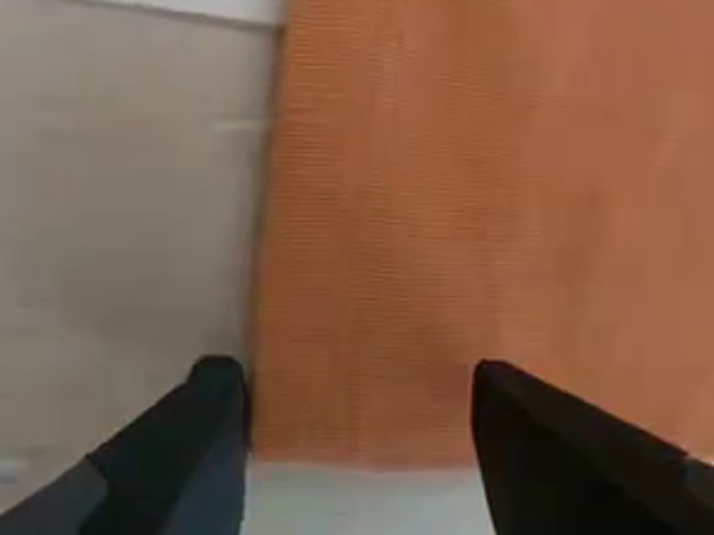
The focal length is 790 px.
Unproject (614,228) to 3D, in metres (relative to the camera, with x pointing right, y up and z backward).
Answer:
(0.039, 0.006, -0.124)

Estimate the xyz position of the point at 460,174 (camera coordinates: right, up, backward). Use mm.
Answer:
(15, 13, -114)

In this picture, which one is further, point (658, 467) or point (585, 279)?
point (585, 279)

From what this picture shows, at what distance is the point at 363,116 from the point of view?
0.352 ft

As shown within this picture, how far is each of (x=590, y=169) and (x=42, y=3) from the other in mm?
80

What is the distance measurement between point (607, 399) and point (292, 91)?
0.071 metres

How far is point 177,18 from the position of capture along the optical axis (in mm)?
97

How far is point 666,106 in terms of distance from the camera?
0.404 feet

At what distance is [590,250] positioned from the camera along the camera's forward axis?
0.124 metres

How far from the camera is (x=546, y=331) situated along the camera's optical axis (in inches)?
4.89

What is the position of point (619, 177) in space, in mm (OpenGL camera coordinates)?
(40, 14, -123)

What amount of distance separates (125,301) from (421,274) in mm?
42

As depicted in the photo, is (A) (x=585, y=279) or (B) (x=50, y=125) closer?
(B) (x=50, y=125)

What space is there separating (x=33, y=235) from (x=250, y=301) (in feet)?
0.097

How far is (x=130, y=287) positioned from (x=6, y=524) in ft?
0.148

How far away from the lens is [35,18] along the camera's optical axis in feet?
0.299

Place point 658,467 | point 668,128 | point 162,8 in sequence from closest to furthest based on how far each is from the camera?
1. point 658,467
2. point 162,8
3. point 668,128

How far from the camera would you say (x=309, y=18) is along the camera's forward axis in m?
0.102

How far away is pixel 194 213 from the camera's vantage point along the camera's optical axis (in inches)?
4.03

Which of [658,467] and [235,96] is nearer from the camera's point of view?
[658,467]

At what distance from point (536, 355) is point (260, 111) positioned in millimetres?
57

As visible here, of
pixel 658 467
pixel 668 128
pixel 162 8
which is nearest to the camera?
pixel 658 467

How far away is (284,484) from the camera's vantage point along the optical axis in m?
0.114
